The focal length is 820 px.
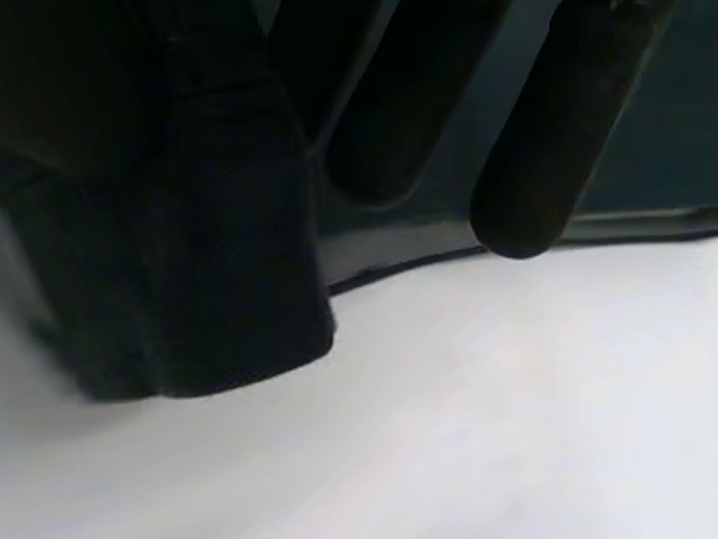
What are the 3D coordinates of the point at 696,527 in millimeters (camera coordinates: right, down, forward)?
(126, 97, 329)

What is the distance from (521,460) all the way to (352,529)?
0.07 meters

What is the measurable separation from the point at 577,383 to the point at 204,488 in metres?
0.15

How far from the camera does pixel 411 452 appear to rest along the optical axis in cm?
25.5

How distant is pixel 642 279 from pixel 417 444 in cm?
13.0

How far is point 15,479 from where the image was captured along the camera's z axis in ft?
0.61

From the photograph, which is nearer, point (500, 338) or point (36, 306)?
point (36, 306)

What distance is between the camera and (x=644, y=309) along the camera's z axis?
33.2 cm

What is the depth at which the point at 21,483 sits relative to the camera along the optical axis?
18.8 centimetres

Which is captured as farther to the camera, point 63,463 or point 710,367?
point 710,367

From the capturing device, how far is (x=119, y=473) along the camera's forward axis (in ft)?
0.66

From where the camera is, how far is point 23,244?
0.19 m

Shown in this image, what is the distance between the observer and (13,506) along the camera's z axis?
0.610 ft

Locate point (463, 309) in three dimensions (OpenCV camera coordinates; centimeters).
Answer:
(3.4, 1.3, 27.7)

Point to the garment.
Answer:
(223, 279)

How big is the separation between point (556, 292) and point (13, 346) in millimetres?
191

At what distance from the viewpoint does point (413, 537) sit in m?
0.25

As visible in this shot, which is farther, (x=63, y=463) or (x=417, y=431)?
(x=417, y=431)
